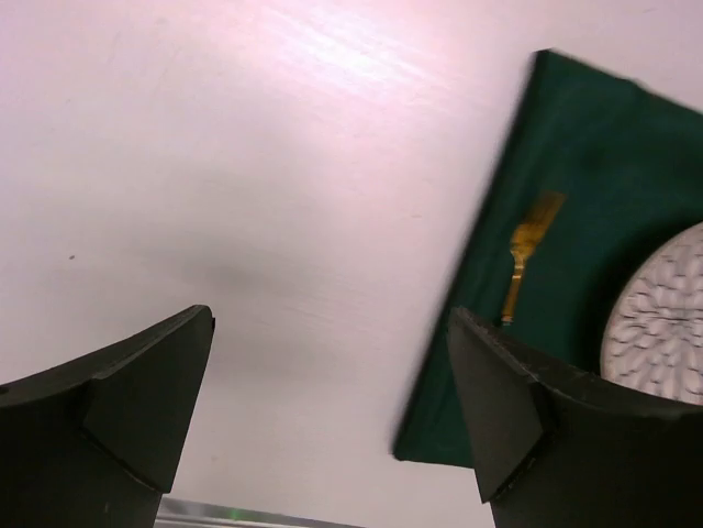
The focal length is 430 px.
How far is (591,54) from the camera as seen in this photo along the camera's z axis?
1.078 feet

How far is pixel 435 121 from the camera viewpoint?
32.1cm

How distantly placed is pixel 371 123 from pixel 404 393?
0.747 ft

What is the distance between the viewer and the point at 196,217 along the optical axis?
0.310 m

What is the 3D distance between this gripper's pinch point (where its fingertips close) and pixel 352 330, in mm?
209

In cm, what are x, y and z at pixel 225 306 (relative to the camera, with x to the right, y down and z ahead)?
(-9.0, 2.9, 33.1)

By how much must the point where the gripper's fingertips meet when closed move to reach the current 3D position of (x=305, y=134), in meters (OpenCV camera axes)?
(-0.021, -0.112, 0.159)

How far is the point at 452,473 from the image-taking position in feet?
1.354

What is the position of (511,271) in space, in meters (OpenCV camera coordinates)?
(0.139, 0.002, 0.356)

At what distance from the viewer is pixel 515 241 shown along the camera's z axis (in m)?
0.347

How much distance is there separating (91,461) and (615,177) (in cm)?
40.2

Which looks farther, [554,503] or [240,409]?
[240,409]

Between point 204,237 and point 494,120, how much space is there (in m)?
0.236

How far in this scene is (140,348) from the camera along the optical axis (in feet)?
0.334

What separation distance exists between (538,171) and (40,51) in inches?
14.09

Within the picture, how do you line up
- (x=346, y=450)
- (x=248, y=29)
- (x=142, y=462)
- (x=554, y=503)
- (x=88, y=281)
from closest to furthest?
(x=554, y=503) < (x=142, y=462) < (x=248, y=29) < (x=88, y=281) < (x=346, y=450)

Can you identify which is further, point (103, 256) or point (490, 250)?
point (490, 250)

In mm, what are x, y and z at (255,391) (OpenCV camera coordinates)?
(-72, 101, 354)

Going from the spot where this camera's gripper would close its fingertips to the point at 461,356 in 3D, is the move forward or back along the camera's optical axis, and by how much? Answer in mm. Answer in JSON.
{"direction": "back", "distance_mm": 19}

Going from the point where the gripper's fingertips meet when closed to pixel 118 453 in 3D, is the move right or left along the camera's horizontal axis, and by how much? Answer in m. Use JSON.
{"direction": "left", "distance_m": 0.042}

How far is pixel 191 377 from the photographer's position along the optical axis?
0.131m

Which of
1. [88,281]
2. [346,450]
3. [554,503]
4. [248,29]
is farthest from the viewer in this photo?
[346,450]

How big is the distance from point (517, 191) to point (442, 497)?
29.8cm

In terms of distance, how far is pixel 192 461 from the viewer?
361mm

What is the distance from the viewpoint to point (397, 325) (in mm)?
361

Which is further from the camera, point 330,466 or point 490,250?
point 330,466

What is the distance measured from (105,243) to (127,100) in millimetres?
99
